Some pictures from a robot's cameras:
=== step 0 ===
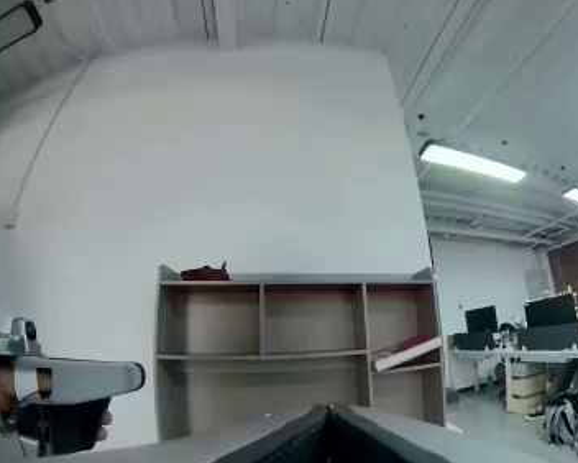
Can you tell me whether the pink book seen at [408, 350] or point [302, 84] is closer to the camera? pink book seen at [408, 350]
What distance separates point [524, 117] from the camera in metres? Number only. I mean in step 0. 1.65
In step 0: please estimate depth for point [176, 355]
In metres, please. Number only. 0.63
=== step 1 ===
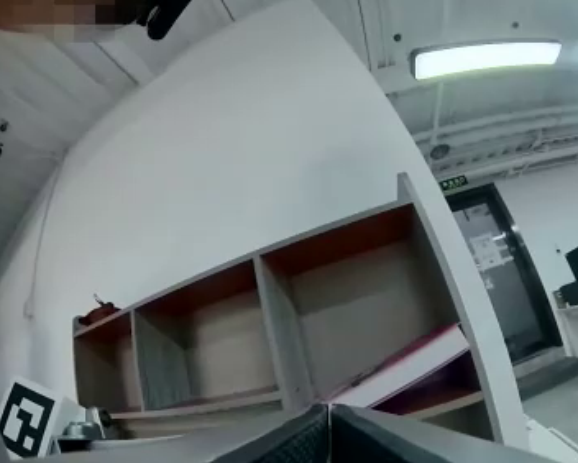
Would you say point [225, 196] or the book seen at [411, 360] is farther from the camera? point [225, 196]
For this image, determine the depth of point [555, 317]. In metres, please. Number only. 1.78
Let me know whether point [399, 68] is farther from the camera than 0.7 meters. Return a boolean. true
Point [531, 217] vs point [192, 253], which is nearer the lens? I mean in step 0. point [192, 253]
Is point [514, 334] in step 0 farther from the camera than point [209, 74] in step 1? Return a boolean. true
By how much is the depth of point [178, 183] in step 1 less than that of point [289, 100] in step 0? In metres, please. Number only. 0.43
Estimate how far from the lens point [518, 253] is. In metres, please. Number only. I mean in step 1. 2.34
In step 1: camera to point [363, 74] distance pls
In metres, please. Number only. 0.69
